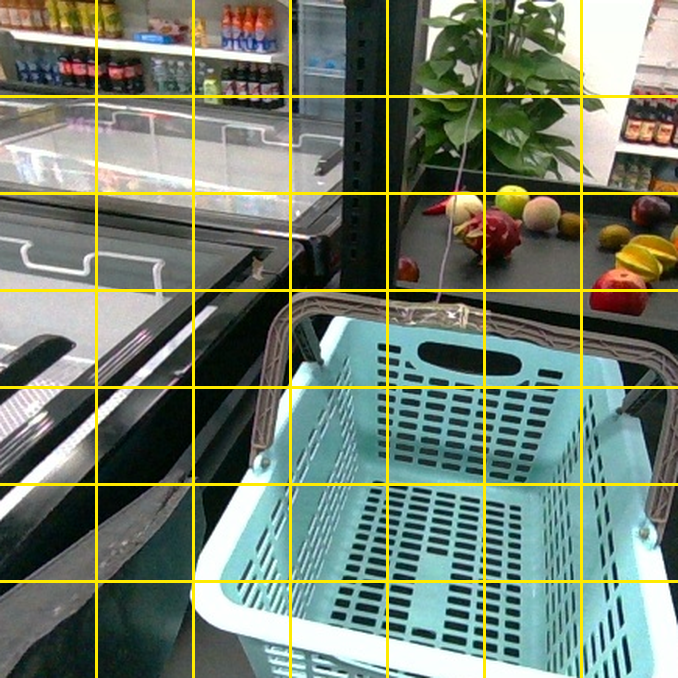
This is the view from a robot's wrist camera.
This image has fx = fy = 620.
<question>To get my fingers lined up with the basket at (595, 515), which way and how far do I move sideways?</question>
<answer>Right: 15.9cm</answer>
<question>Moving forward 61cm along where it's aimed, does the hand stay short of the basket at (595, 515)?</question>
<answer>No</answer>
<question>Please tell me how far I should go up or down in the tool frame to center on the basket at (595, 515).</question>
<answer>Down: 27.9cm</answer>
